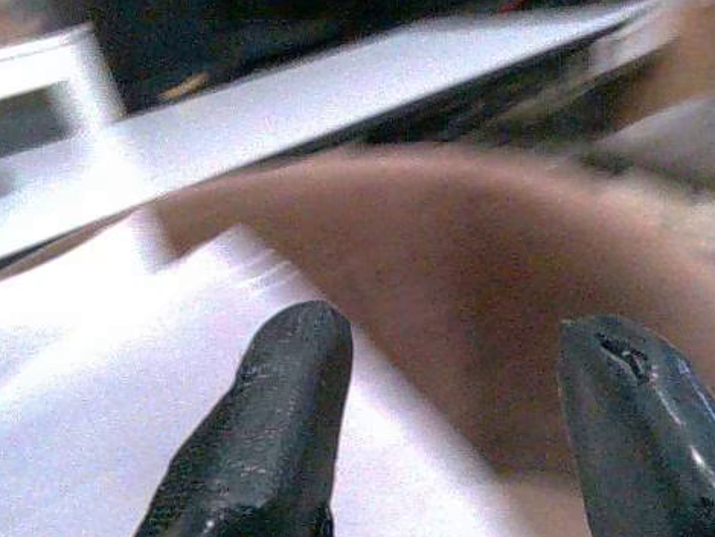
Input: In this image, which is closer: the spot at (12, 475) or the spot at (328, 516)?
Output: The spot at (328, 516) is closest.
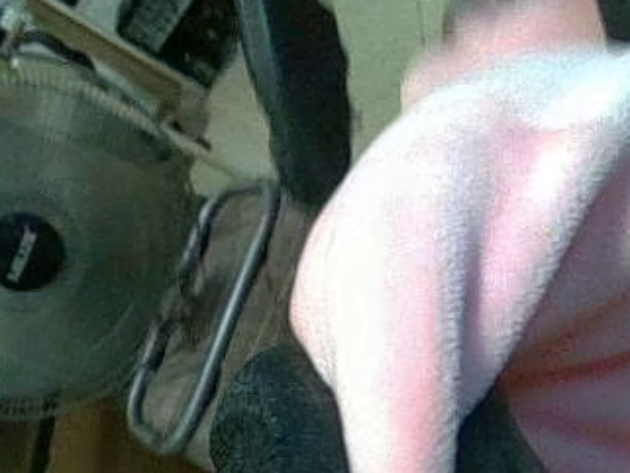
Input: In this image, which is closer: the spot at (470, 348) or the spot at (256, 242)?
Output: The spot at (470, 348) is closest.
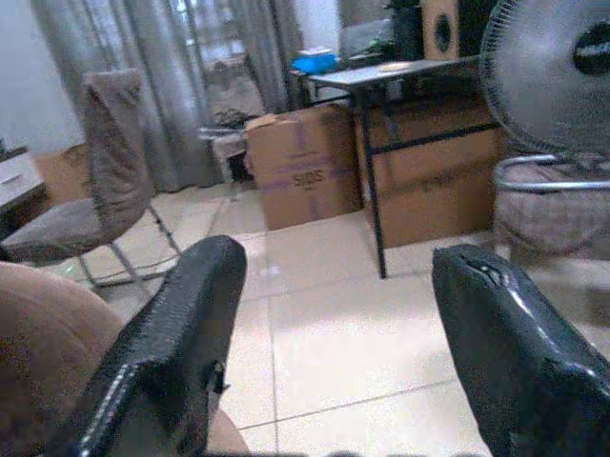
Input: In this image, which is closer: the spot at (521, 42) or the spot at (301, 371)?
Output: The spot at (521, 42) is closest.
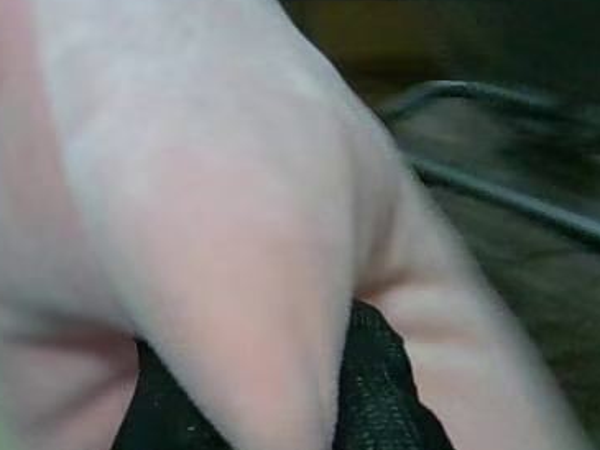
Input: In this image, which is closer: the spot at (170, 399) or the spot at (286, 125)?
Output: The spot at (170, 399) is closest.
